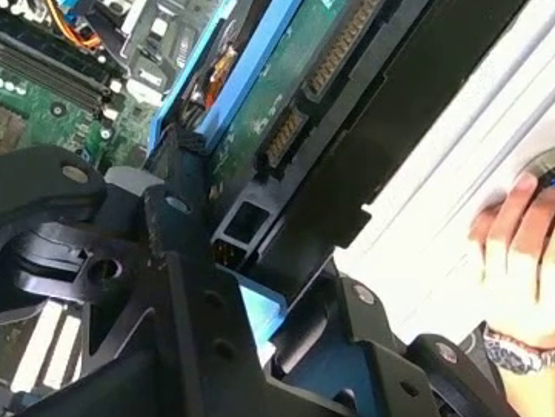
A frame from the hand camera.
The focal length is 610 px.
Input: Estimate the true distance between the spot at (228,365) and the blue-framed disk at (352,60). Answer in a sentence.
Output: The distance of the spot at (228,365) from the blue-framed disk at (352,60) is about 2.3 in.
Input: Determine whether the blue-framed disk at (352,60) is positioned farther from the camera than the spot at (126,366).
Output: Yes.
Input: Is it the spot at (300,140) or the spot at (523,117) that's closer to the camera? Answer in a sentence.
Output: Weighing the spot at (300,140) against the spot at (523,117) for camera distance, the nearer is the spot at (300,140).
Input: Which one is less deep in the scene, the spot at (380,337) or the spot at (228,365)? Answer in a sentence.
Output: Out of the spot at (380,337) and the spot at (228,365), closest to the camera is the spot at (228,365).
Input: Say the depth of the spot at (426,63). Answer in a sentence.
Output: From the viewpoint of this photo, the spot at (426,63) is 4.2 in away.
